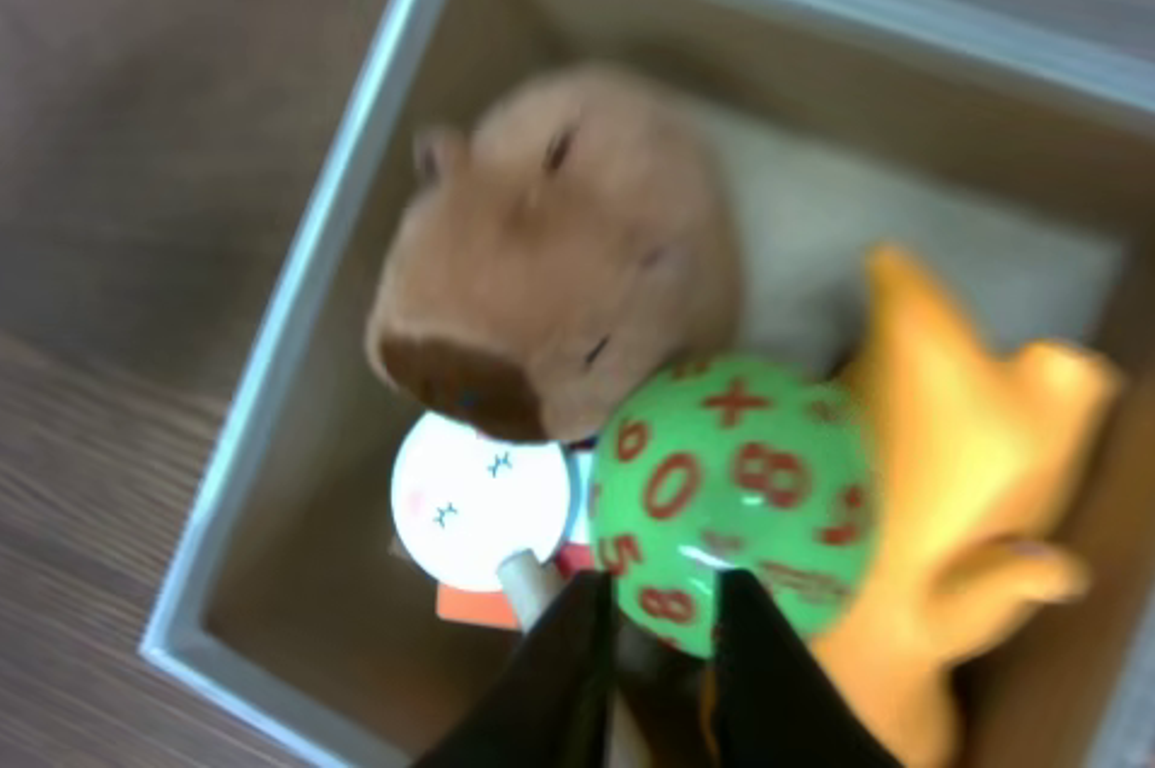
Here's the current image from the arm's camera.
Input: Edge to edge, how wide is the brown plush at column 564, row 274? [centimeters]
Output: around 9.0 centimeters
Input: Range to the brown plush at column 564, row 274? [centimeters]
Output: around 15.7 centimeters
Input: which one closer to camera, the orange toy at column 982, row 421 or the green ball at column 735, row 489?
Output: the green ball
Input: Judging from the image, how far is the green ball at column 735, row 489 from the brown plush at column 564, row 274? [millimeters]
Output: around 54 millimeters
